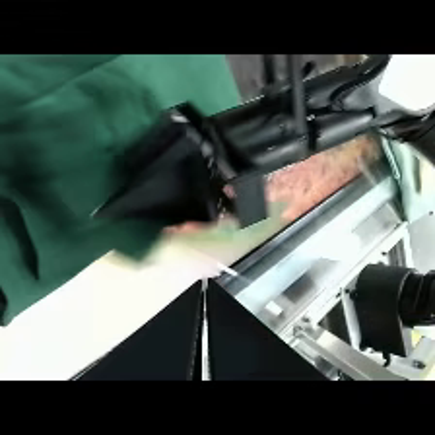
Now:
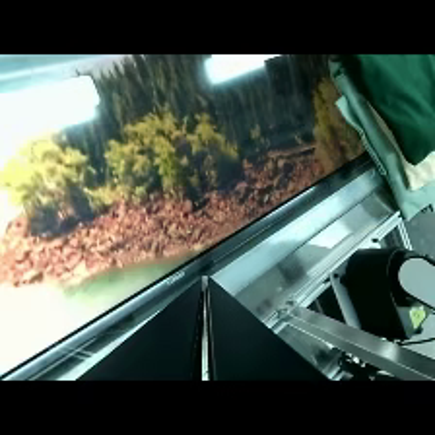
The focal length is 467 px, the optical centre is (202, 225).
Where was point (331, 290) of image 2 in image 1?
[340, 306]
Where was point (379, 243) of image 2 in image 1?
[387, 257]
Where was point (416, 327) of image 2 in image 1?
[414, 346]
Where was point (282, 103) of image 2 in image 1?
hidden
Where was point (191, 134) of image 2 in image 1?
hidden
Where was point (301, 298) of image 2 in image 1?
[314, 313]
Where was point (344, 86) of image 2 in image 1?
hidden
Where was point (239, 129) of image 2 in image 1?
hidden
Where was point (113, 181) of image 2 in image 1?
hidden
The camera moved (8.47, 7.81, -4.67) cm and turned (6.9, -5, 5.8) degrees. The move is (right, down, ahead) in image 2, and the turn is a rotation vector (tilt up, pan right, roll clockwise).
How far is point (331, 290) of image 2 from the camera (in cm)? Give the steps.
Match in image 1: (340, 306)
Lens distortion: small
Without the rotation = (340, 306) rotated by (-6.9, 5, -5.8) degrees = (401, 351)
Parallax in x = 401 - 331 = 70 px
Pixels from centre = 401 - 202 = 199 px
Depth = (focal length * move right - pixels from centre * move ahead) / parallax = (467 * 8.47 - 199 * (-4.67)) / 70 = (3955.49 - (-929.33)) / 70 = 4884.82 / 70 = 69.8 cm
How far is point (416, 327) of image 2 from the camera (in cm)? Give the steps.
Match in image 1: (414, 346)
Lens distortion: small
Without the rotation = (414, 346) rotated by (-6.9, 5, -5.8) degrees = (490, 389)
Parallax in x = 490 - 416 = 74 px
Pixels from centre = 490 - 202 = 288 px
Depth = (focal length * move right - pixels from centre * move ahead) / parallax = (467 * 8.47 - 288 * (-4.67)) / 74 = (3955.49 - (-1344.96)) / 74 = 5300.45 / 74 = 71.6 cm
